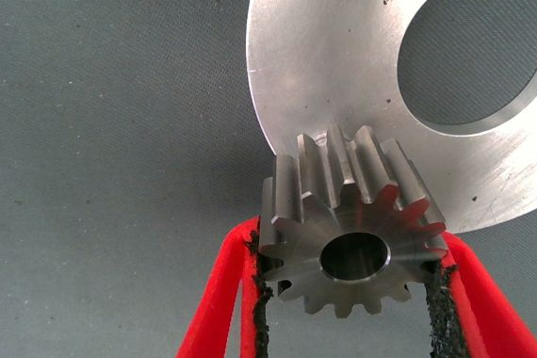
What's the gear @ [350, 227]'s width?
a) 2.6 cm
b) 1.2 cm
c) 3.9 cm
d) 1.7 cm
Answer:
c
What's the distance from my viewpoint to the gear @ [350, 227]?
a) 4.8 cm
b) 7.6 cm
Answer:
b
